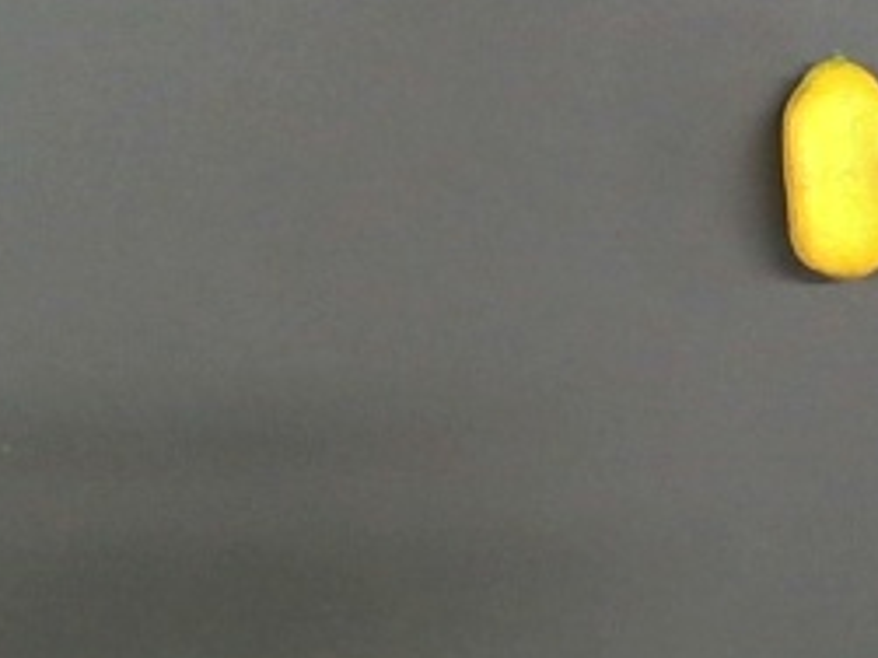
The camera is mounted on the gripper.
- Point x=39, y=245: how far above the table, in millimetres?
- 0 mm
